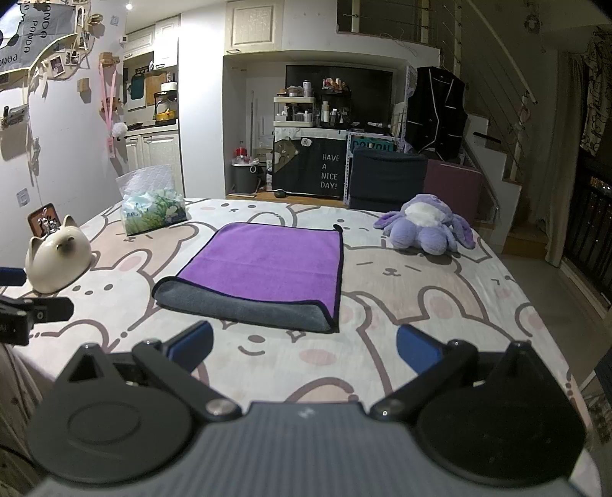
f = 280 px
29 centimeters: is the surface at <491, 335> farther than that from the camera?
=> yep
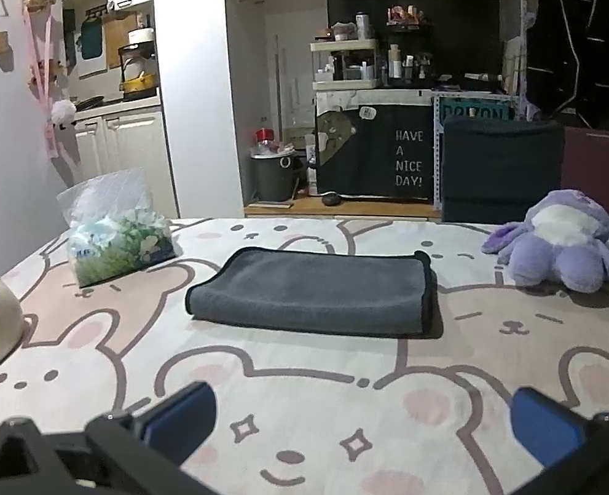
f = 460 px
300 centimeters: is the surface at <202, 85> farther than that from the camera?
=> nope
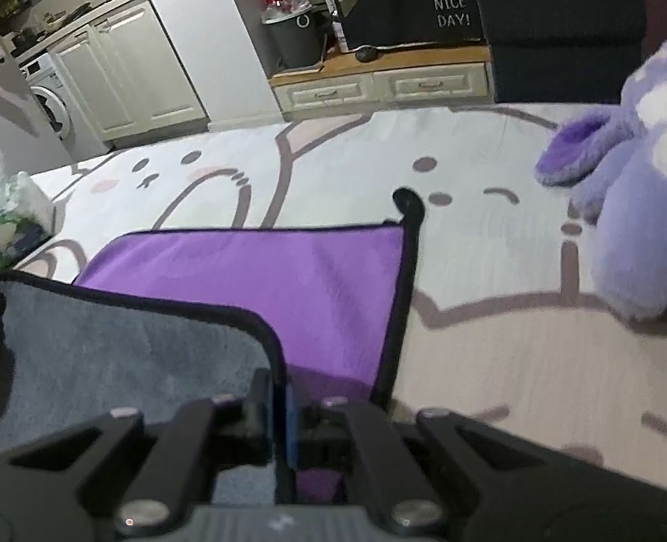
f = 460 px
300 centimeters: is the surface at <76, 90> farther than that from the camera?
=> nope
